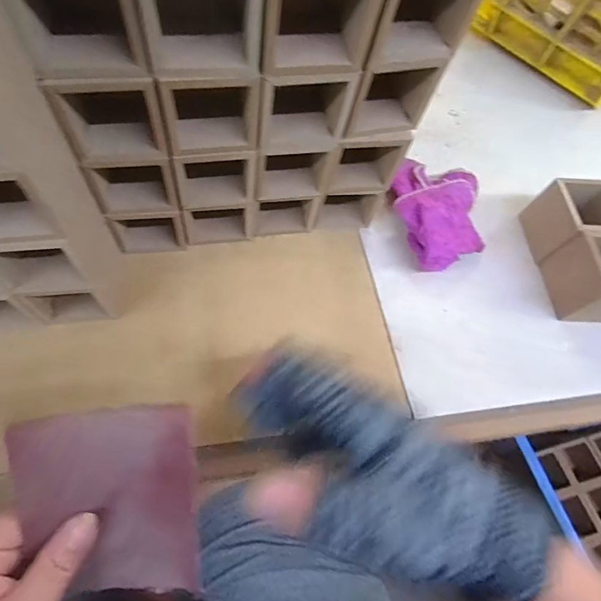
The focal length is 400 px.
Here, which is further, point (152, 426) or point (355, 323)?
point (355, 323)

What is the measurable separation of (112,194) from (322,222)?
0.20 m

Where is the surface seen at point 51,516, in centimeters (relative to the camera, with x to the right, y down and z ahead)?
(-13.2, 11.2, 20.9)

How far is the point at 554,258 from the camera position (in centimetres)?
39.2

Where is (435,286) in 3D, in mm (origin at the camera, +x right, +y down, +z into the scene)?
(128, -16, 393)

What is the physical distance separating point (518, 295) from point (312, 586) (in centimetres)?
32.1

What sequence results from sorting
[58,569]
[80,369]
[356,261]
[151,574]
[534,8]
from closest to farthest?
1. [58,569]
2. [151,574]
3. [80,369]
4. [356,261]
5. [534,8]

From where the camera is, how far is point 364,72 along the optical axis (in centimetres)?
24.1

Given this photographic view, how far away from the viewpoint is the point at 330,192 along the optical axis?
1.150 feet

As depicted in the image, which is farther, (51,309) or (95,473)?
(51,309)

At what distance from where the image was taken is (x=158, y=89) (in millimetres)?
216

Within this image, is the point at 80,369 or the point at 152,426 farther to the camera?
the point at 80,369

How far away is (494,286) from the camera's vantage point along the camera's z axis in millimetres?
400

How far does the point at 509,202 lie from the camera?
0.44 m

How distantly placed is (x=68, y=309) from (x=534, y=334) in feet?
1.37

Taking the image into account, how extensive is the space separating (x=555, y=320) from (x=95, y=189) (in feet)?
1.37

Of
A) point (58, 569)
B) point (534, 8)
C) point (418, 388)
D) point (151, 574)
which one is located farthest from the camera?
point (534, 8)

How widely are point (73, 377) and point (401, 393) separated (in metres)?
0.27

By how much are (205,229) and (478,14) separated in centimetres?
50.2

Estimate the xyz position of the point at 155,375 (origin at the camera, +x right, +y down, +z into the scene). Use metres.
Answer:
(-0.116, 0.058, 0.312)

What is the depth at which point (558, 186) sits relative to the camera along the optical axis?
1.261 ft

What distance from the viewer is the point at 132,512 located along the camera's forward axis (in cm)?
22.0

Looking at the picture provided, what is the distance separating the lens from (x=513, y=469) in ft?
2.29
